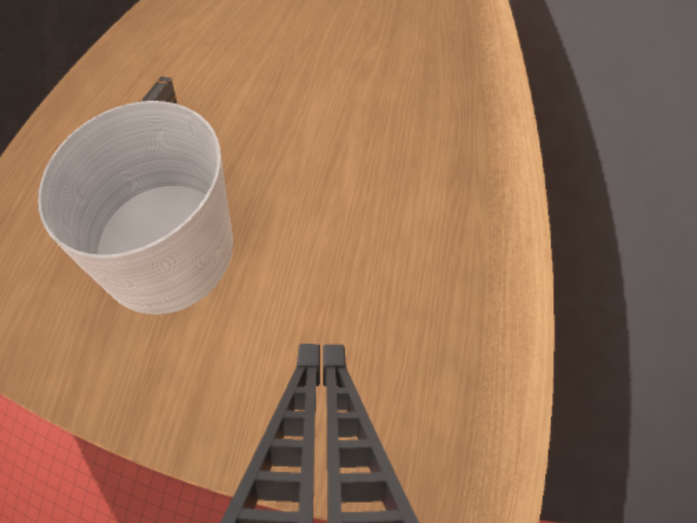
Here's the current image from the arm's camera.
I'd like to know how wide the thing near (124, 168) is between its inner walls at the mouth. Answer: 0.118 m
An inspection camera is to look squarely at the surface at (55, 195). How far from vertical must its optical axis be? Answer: 88 degrees
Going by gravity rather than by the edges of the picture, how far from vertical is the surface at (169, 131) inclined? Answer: 2 degrees
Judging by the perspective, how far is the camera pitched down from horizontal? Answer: 62 degrees
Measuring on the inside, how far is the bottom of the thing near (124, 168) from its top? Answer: 0.093 m
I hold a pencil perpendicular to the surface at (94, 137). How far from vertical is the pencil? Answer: 88 degrees
